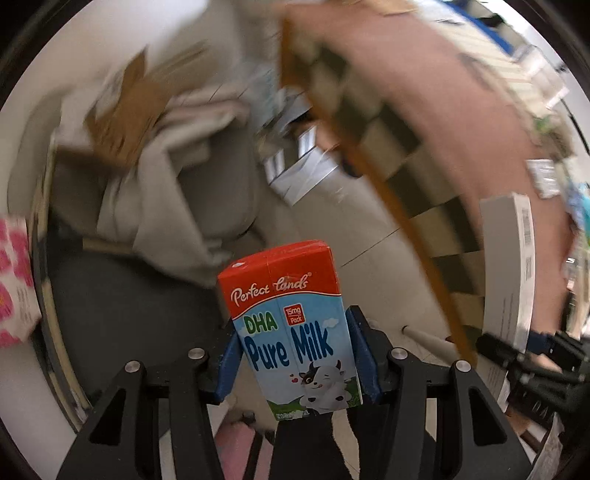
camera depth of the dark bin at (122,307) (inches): 13
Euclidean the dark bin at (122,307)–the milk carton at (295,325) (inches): 17
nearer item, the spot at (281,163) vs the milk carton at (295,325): milk carton at (295,325)
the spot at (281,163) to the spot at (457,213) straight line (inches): 28
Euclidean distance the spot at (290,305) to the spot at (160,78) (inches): 26
